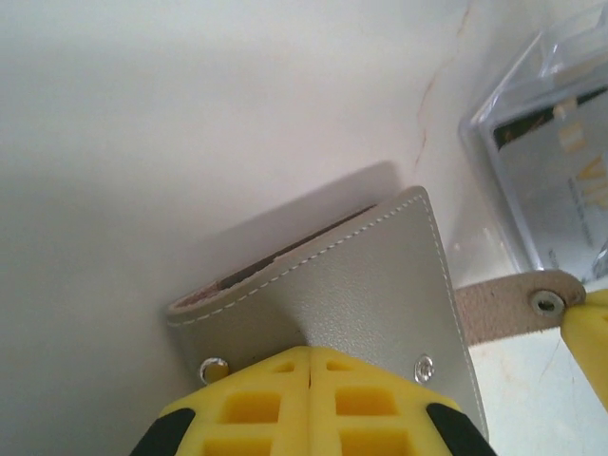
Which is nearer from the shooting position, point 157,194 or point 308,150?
point 157,194

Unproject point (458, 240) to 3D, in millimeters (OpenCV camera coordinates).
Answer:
(62, 5, 149)

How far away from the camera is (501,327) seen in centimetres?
13.1

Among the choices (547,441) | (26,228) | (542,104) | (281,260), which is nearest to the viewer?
(26,228)

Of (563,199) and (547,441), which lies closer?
(563,199)

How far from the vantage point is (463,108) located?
15.1 cm

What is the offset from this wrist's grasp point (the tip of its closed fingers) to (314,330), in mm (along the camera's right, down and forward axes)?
(1, -9, 0)

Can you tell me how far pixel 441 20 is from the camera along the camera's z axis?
0.465ft

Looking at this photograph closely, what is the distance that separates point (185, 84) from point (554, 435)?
250 millimetres

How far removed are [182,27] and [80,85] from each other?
0.027m

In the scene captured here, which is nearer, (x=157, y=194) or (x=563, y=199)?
(x=157, y=194)

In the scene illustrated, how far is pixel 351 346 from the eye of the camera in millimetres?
100

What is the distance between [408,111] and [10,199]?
0.379 feet

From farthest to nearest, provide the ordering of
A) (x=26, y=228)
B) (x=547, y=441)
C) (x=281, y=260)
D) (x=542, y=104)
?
(x=547, y=441) > (x=542, y=104) > (x=281, y=260) > (x=26, y=228)

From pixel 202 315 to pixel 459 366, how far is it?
9.4cm

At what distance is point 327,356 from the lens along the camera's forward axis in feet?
0.275

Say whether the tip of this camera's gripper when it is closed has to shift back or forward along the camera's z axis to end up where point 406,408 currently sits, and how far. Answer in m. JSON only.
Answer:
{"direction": "back", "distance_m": 0.031}

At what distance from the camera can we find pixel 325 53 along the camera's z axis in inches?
4.29

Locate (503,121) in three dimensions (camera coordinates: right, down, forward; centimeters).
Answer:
(7.9, -4.2, 14.6)

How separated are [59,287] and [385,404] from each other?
66 millimetres

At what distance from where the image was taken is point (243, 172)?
94 millimetres

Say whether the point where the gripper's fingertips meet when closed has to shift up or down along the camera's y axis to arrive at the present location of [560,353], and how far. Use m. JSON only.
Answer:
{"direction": "down", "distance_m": 0.036}

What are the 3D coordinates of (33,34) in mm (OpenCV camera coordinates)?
(-50, -36, 69)

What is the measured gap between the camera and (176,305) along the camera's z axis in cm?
8.2

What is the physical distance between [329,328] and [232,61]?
0.071 m

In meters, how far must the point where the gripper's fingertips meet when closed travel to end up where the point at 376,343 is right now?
0.022

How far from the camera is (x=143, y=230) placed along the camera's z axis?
0.263 ft
